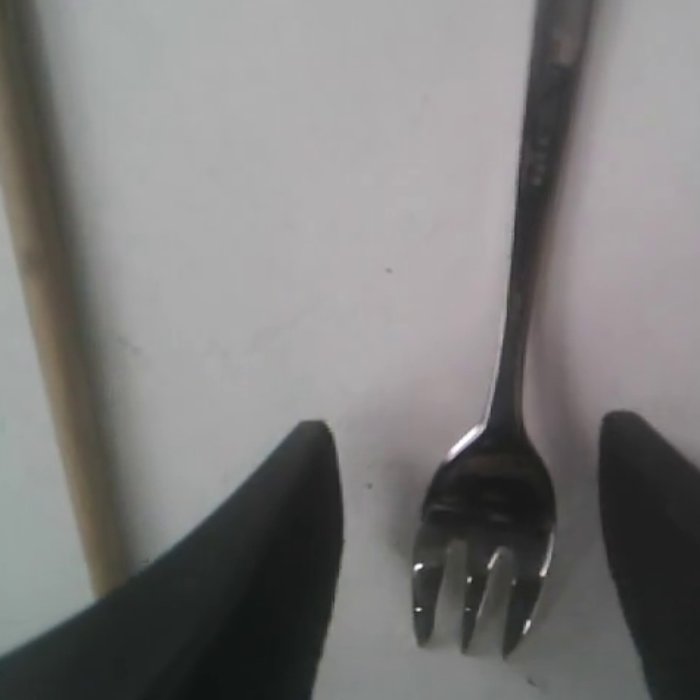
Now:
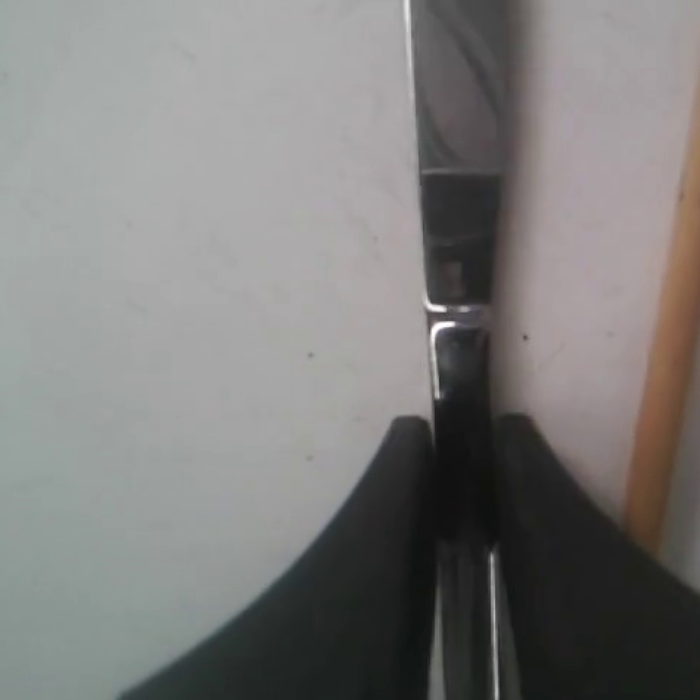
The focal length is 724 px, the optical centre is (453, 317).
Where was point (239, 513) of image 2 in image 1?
out of view
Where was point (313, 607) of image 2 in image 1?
on the gripper
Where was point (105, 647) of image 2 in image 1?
out of view
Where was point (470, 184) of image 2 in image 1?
out of view
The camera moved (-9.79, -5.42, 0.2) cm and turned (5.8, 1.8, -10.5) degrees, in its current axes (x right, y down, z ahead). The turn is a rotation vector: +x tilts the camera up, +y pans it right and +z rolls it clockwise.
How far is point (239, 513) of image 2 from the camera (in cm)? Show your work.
Same point in image 1: out of view, so can't triangulate
Depth by eye ≈ 13.2 cm
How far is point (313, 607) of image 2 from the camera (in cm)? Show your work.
Same point in image 1: it moves with the camera, so can't triangulate
Depth by eye ≈ 7.8 cm
